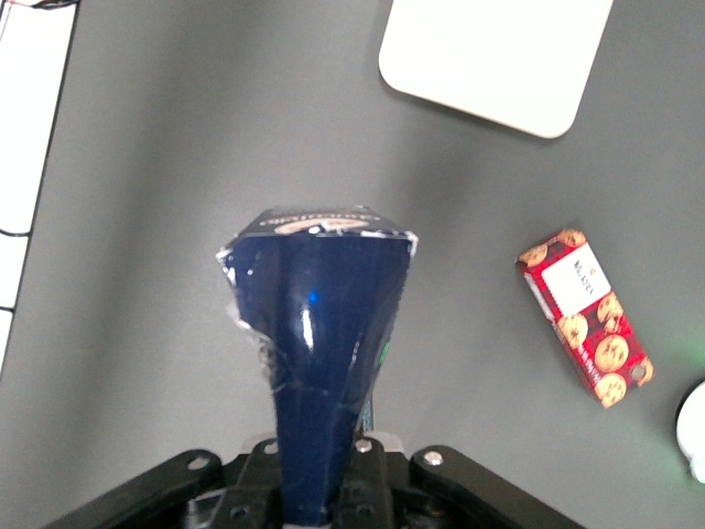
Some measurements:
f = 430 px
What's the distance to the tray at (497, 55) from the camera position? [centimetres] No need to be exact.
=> 50 centimetres.
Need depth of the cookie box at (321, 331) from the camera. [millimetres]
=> 78 millimetres.
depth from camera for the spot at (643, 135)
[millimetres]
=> 527 millimetres.
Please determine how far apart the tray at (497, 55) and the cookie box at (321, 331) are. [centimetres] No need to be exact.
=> 52 centimetres.
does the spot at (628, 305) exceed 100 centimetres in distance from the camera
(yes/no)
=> No.
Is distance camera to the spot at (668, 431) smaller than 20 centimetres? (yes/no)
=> No.
